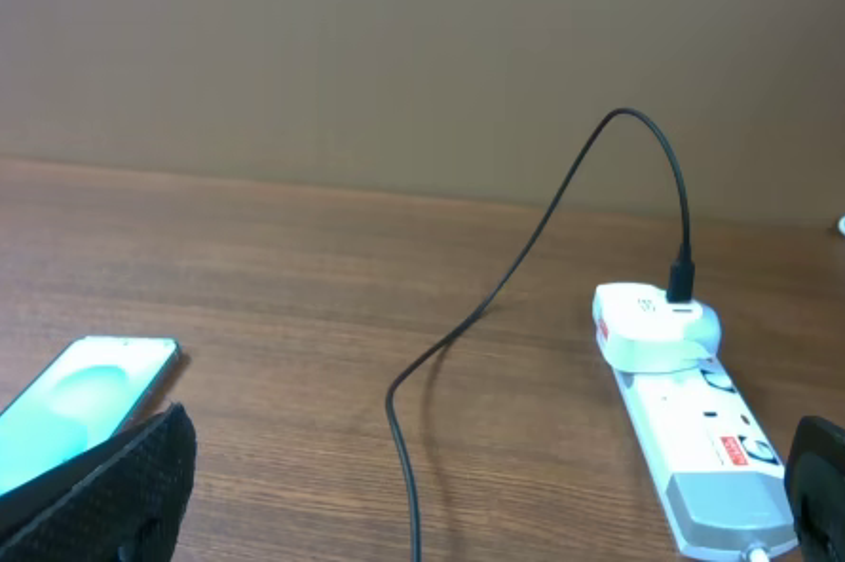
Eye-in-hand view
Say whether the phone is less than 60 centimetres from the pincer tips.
yes
